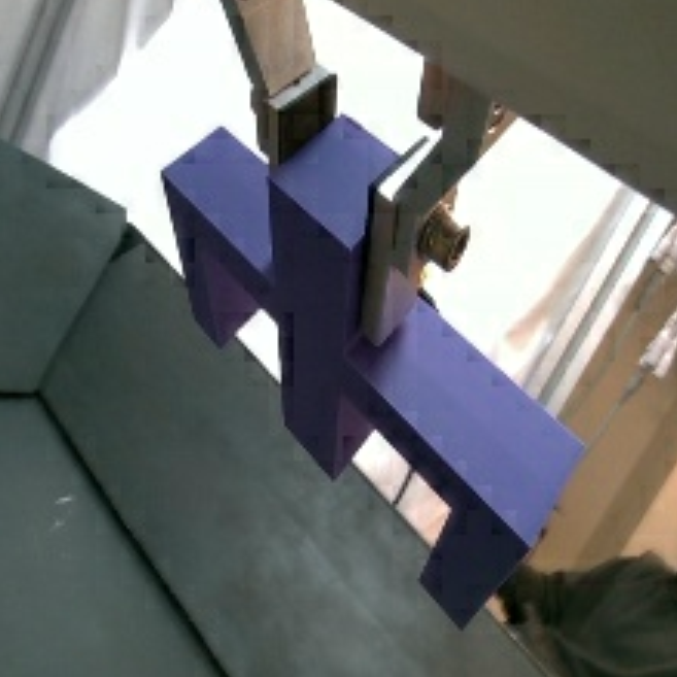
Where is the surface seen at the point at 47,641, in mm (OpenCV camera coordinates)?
(-204, 160, 319)

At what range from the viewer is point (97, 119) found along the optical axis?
0.739 meters

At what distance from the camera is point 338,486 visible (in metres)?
0.495

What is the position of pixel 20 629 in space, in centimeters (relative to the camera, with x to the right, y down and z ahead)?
(-22.0, 15.0, 31.2)

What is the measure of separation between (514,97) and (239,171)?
0.132 metres

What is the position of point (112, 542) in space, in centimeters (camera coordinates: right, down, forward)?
(-20.9, 14.2, 42.9)

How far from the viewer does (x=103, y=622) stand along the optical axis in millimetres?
360

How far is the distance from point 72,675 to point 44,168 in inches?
16.21

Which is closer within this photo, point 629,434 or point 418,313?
point 418,313

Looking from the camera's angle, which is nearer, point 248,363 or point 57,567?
point 57,567

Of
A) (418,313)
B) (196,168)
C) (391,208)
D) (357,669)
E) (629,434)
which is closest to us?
(391,208)

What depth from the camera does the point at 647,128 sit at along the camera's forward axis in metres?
0.061

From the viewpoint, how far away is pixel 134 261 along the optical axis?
613 millimetres

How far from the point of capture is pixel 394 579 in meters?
0.455

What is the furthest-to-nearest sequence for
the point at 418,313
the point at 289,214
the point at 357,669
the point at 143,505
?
1. the point at 143,505
2. the point at 357,669
3. the point at 418,313
4. the point at 289,214

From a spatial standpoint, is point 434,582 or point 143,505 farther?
point 143,505

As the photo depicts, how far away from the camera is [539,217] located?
526mm

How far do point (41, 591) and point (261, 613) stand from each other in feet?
0.587

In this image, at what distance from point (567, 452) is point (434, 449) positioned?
0.037 metres

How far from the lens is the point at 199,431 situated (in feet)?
1.662

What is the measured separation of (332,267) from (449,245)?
32 mm

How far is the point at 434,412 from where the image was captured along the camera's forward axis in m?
0.139

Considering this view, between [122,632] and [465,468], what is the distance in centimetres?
34.5
